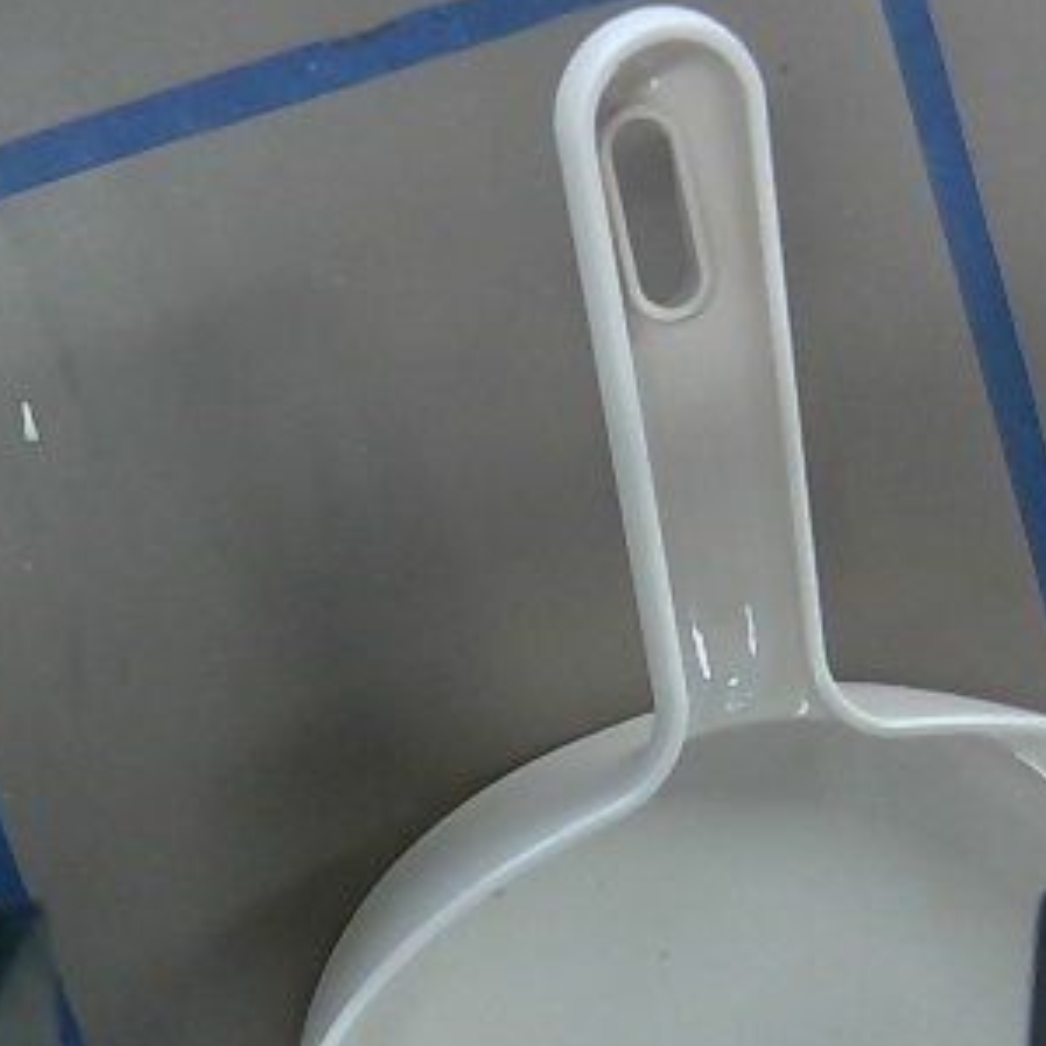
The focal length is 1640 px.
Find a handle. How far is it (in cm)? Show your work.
Pixel: (662, 106)
Edges: (643, 12), (759, 716)
Apparent size = √((759 − 643)² + (716 − 12)²) = 713 px
Real size ≈ 12.9 cm
Depth = focal length × real size / apparent size = 1640 × 12.9 / 713 = 29.7 cm
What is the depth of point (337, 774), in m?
0.348
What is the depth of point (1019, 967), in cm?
37.1
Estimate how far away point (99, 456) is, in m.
0.334
